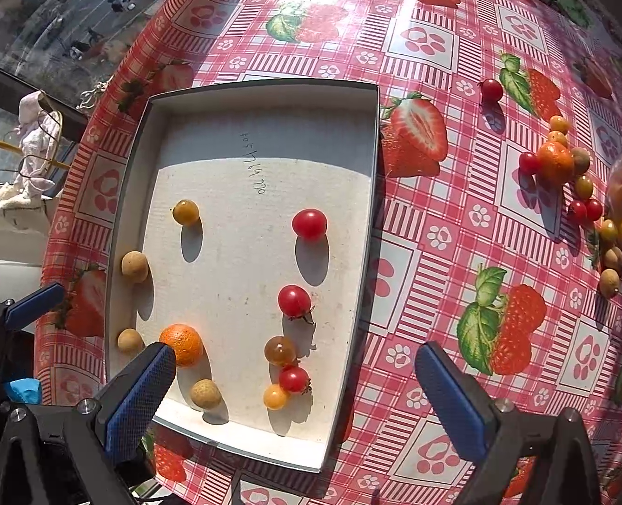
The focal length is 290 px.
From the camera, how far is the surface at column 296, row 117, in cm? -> About 22.2 centimetres
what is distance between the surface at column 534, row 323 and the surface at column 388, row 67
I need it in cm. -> About 26.3 centimetres
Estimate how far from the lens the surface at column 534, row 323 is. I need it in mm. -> About 183 millimetres
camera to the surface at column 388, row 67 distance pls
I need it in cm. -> About 22.2 centimetres
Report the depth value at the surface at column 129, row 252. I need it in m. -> About 0.228 metres
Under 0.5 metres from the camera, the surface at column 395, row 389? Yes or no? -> Yes
